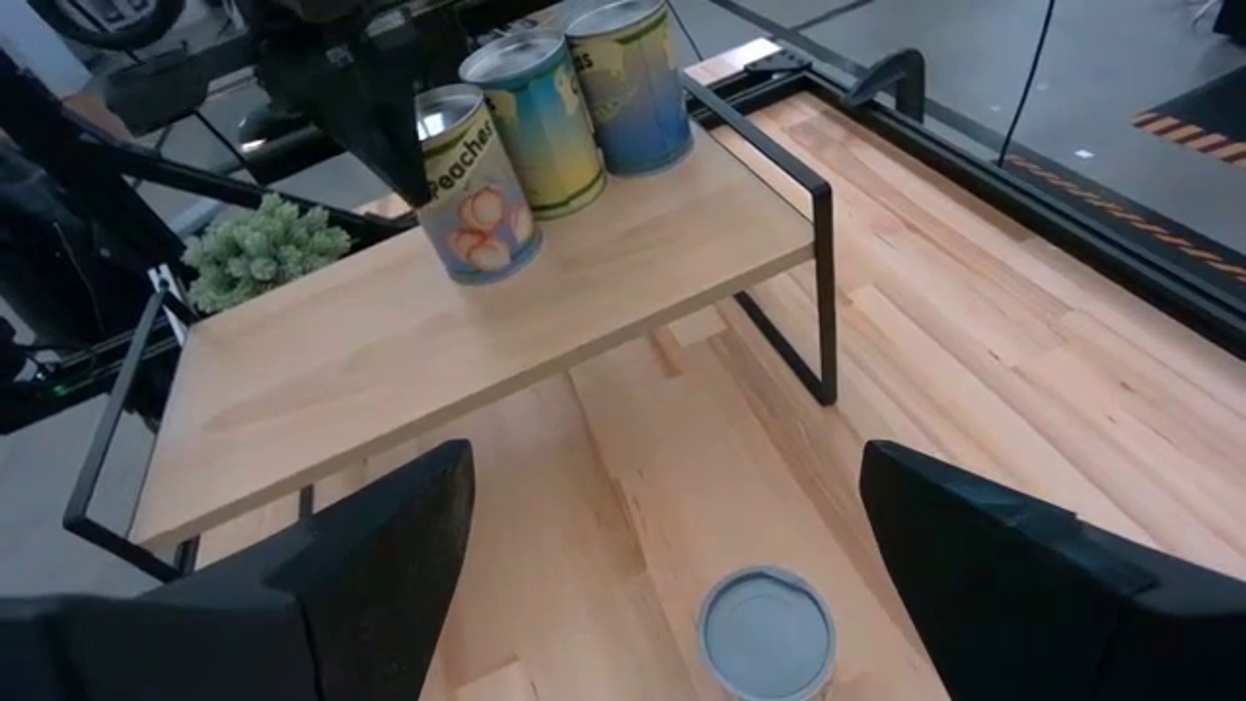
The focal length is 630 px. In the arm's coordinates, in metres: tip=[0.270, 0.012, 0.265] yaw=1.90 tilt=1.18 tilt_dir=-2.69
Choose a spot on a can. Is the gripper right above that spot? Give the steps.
Can: pixel (477, 189)
Where the gripper would land: below the image
Offset right in the image ≈ -0.114 m
Offset up in the image ≈ 0.257 m
Image right, in the arm's axes = (cos(yaw), sin(yaw)) = (cos(1.90), sin(1.90)) = (-0.323, 0.946)
Image up, in the arm's axes = (-sin(yaw), cos(yaw)) = (-0.946, -0.323)
Move = offset right × image right + offset up × image up = -0.114 × (-0.323, 0.946) + 0.257 × (-0.946, -0.323) = (-0.206, -0.191) m
New position = tip + move = (0.270, 0.012) + (-0.206, -0.191) = (0.064, -0.179) m
Distance to move = √((-0.206)² + (-0.191)²) = 0.281 m
Lined up (within 0.02 m)? 0.281 ≥ 0.02, so no
